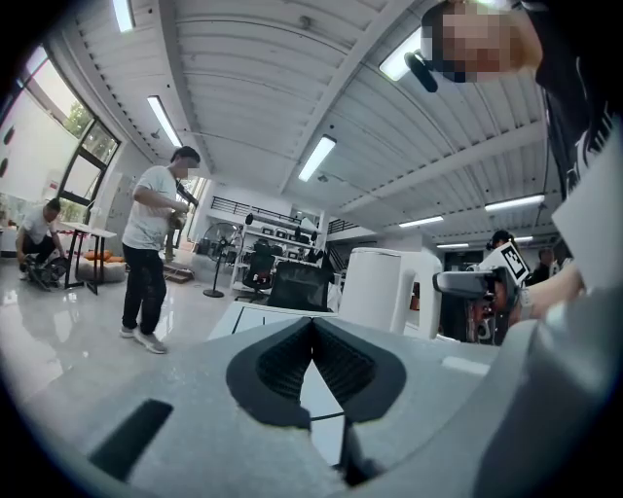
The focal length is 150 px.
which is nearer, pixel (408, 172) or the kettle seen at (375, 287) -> kettle seen at (375, 287)
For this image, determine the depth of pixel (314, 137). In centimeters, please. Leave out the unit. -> 202.8
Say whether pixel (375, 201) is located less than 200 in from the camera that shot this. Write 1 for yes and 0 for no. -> 1
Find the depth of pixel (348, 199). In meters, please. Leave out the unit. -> 3.912
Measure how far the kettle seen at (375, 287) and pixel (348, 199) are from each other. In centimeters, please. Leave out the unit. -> 402.4
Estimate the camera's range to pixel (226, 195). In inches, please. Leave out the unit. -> 189.4
